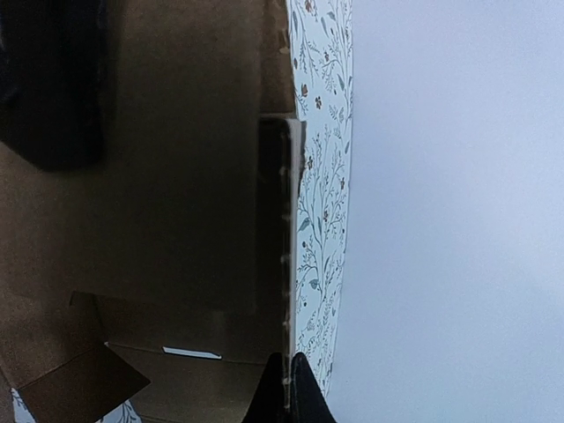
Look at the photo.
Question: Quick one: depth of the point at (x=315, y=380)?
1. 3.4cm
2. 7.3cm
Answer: 2

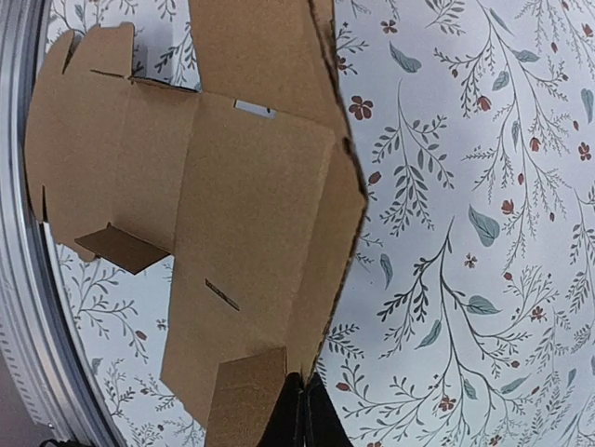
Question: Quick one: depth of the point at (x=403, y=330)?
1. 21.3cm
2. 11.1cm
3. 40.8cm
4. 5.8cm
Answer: 1

